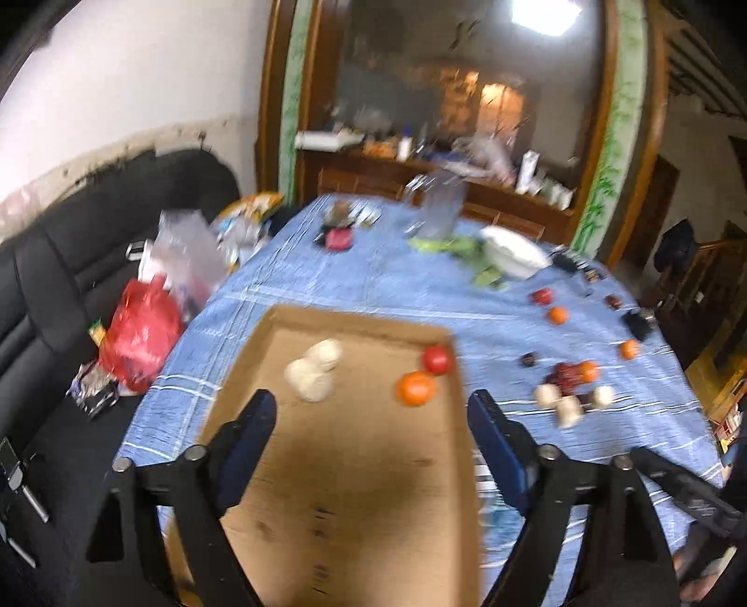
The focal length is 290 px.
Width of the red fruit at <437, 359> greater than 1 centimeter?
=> Yes
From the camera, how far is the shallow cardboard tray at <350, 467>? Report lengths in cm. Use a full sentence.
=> The z-distance from the camera to the shallow cardboard tray at <350, 467> is 20.7 centimeters.
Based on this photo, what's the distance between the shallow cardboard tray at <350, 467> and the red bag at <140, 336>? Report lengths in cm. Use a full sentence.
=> The segment joining the shallow cardboard tray at <350, 467> and the red bag at <140, 336> has a length of 55.2 centimeters.
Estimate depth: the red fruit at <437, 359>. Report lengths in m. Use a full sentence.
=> The red fruit at <437, 359> is at a depth of 0.287 meters.
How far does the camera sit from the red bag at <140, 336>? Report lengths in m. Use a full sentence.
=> The range from the camera to the red bag at <140, 336> is 0.469 meters.
